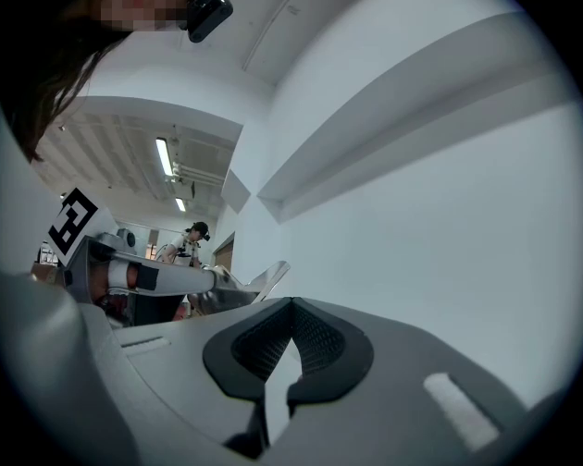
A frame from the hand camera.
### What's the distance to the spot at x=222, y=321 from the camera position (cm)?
Approximately 6.8cm

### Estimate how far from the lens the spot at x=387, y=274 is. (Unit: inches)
Approximately 11.4in

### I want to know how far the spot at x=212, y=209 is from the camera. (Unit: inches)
Approximately 197.6in

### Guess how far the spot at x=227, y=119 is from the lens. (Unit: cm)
Approximately 86.7cm

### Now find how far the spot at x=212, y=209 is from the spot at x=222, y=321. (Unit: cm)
Approximately 590.7cm

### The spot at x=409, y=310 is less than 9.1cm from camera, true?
Nope

